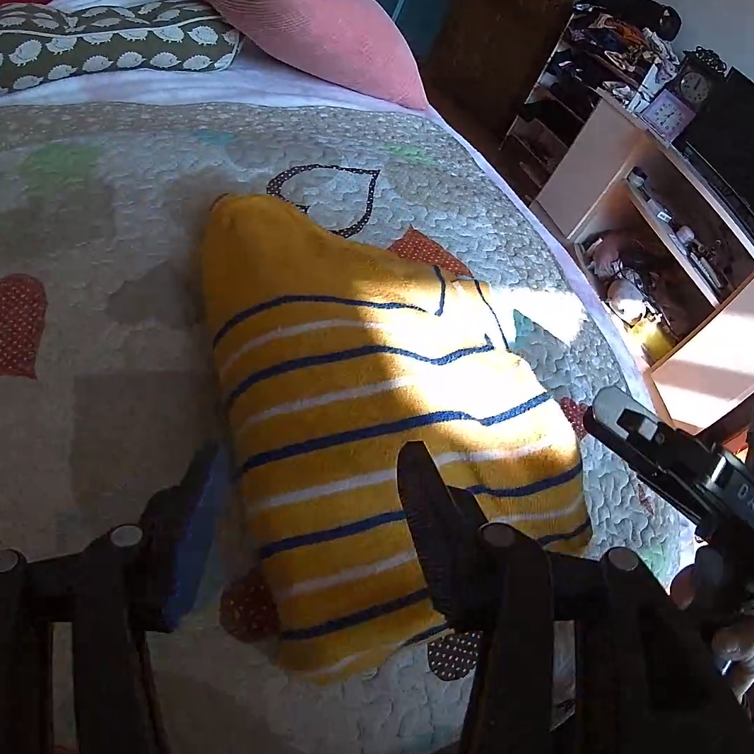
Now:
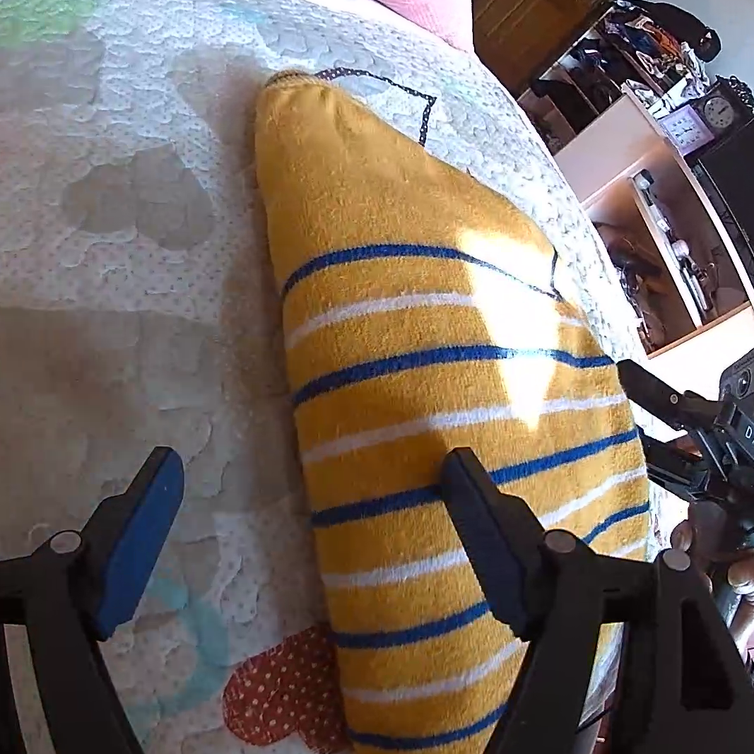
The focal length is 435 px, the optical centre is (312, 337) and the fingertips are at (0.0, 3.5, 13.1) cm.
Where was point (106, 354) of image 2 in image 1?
[147, 399]
